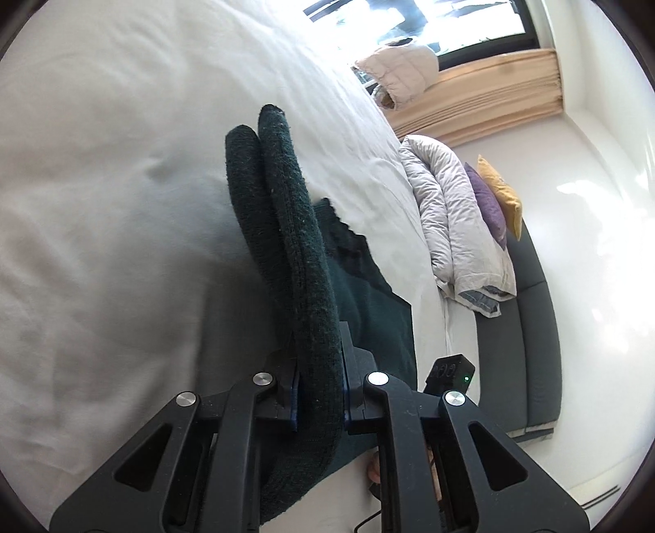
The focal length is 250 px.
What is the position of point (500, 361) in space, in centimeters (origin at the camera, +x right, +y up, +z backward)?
(110.2, -59.7, -117.2)

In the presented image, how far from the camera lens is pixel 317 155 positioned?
368mm

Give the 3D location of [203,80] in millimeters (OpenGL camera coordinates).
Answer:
(-124, 192, -192)

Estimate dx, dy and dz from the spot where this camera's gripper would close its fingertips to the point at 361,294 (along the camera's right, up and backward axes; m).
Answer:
(0.057, -0.008, -0.214)

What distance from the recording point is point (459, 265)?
96.9cm

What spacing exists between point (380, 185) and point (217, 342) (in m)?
0.592

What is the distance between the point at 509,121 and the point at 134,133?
300.0 centimetres

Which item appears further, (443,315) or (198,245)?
(443,315)

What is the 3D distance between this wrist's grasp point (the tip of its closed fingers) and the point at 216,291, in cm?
8.6

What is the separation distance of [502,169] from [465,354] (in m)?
1.869

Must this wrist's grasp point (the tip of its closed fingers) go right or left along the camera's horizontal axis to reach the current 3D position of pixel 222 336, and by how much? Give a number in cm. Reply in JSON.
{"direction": "left", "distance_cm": 6.9}

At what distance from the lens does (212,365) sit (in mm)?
151

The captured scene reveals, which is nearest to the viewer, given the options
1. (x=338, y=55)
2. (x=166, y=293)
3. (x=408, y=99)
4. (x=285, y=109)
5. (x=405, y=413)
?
(x=405, y=413)

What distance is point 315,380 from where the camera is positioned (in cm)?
8.2

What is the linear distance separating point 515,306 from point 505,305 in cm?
7.7

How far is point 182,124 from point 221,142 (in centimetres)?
4.5

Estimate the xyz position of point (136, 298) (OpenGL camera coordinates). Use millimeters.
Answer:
(-109, -21, -120)

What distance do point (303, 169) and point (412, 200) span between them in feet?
2.799

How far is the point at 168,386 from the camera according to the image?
119mm

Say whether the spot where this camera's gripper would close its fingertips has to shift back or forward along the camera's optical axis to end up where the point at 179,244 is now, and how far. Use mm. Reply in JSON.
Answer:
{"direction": "forward", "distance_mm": 24}

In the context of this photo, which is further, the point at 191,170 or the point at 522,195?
the point at 522,195

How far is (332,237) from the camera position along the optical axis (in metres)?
0.323

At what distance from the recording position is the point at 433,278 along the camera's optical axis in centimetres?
98.6

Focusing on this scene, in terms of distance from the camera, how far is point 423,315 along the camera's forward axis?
667mm

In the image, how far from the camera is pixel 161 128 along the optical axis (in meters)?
0.150

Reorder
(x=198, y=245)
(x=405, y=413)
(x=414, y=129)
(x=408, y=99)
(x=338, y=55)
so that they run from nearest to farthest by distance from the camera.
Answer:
1. (x=405, y=413)
2. (x=198, y=245)
3. (x=338, y=55)
4. (x=408, y=99)
5. (x=414, y=129)

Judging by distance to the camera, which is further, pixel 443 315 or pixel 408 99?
pixel 408 99
